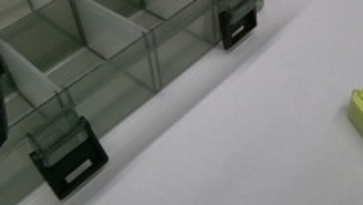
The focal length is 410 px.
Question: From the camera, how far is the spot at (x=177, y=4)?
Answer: 9.5 inches from the camera.

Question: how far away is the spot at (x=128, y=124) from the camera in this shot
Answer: Roughly 8.2 inches from the viewpoint.

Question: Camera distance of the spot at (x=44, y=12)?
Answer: It's about 8.6 inches away.

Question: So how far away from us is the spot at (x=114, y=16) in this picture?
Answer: Somewhere near 7.9 inches.

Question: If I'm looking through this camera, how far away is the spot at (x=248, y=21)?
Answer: Depth: 9.4 inches.

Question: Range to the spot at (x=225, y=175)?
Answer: 7.2 inches.

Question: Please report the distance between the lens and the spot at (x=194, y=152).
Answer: Approximately 7.6 inches.

